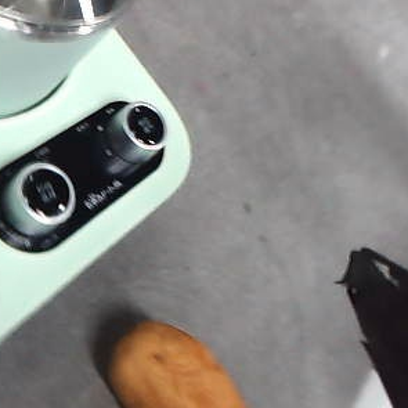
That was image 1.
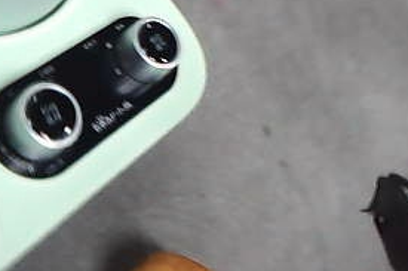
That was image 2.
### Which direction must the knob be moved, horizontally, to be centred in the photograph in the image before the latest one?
right

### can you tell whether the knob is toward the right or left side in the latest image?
left

